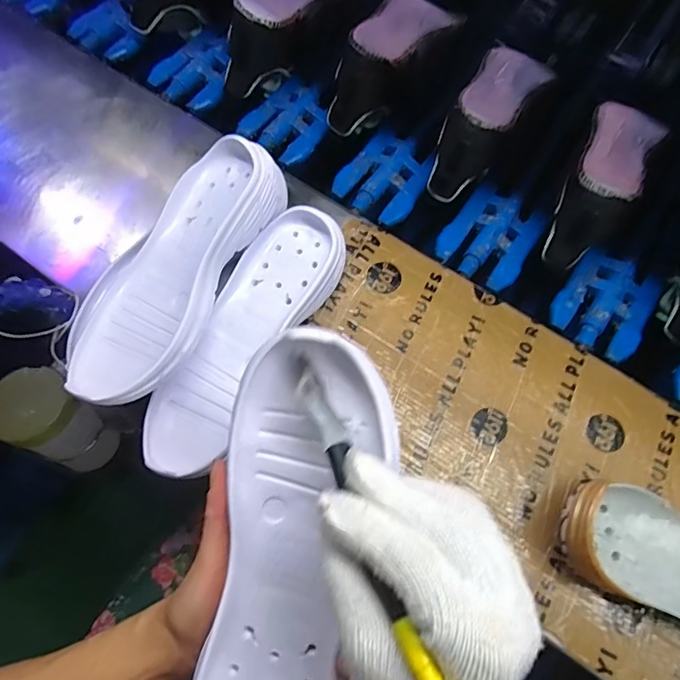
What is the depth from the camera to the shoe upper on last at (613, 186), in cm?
50.1
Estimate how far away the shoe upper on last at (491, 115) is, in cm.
51.9
